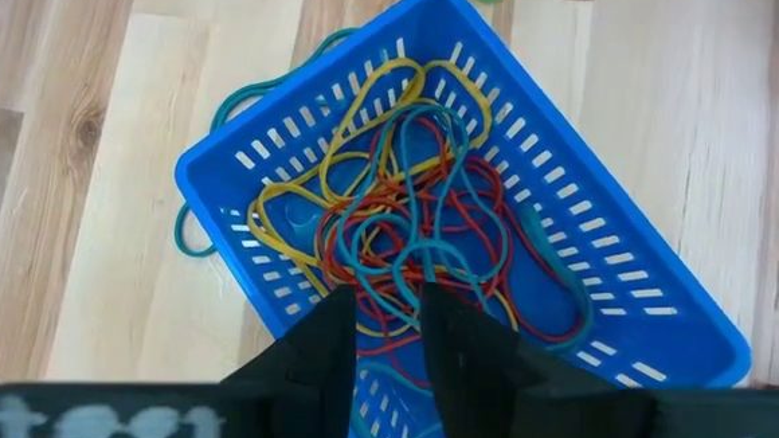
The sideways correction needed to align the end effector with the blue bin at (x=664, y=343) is 9.2 cm right.
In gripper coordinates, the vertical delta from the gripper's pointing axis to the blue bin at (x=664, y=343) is 2.8 cm down.
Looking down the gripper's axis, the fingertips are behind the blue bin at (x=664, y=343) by 2.3 cm.
